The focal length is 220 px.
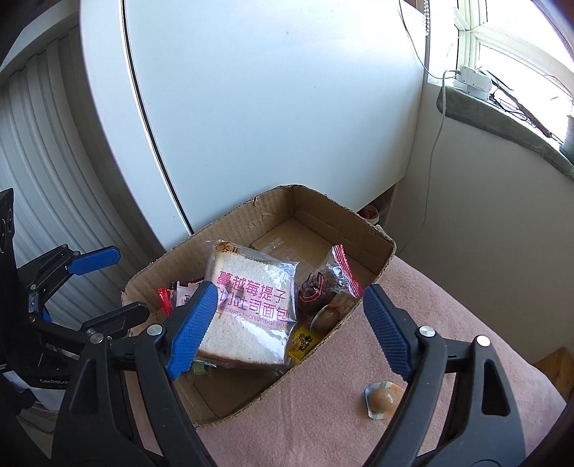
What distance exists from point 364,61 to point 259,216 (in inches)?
11.95

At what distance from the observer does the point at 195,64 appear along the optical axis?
0.150 metres

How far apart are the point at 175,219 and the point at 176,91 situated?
136mm

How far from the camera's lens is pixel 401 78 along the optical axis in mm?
350

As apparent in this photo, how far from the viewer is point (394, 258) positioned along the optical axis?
264 millimetres

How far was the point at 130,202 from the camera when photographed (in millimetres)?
179

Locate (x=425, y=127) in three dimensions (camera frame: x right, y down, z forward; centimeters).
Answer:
(37.7, -27.4, 47.7)

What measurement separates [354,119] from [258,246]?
10.36 inches

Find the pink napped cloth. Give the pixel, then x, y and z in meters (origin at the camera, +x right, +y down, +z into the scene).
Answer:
(438, 303), at (0.181, 0.092, 0.210)

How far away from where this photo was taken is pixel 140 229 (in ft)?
1.079

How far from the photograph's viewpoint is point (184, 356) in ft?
0.220

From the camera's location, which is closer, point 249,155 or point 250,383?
point 250,383

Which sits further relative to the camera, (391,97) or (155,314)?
(391,97)

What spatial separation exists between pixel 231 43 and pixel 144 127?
0.117 metres

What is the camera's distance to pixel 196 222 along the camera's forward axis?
0.829ft

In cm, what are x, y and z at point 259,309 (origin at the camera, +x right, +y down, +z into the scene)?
(-2.4, 6.9, 17.6)

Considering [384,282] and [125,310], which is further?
[384,282]

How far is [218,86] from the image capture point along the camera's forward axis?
179mm
